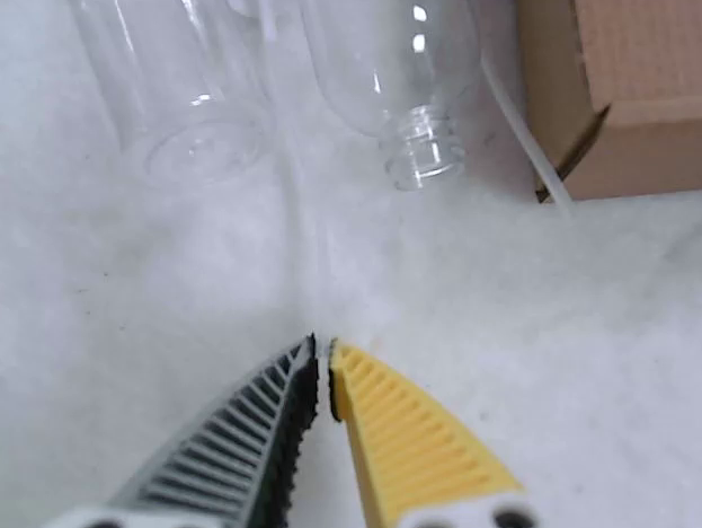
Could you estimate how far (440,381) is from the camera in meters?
0.17

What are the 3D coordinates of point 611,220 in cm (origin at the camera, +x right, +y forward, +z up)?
(8.7, 17.3, 1.4)

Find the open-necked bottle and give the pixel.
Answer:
(391, 73)

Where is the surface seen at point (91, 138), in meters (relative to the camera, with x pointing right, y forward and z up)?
(-0.094, 0.185, 0.046)

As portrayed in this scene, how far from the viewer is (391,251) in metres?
0.18

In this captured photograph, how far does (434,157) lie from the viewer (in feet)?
0.50

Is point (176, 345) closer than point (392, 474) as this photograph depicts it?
No

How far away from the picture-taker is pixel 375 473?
0.09 metres

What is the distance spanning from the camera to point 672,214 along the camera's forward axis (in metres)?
0.17

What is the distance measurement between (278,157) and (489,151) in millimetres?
74

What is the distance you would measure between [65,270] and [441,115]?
140 mm

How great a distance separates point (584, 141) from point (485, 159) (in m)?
0.05

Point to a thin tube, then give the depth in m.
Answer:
(521,137), 0.176 m

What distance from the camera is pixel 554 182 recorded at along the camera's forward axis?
16.4 cm

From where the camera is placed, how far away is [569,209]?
6.83 inches

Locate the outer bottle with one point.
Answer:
(172, 78)

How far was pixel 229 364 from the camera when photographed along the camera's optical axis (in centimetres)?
17.6

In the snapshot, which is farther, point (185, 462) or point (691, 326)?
point (691, 326)

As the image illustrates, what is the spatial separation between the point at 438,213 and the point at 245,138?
0.237 feet
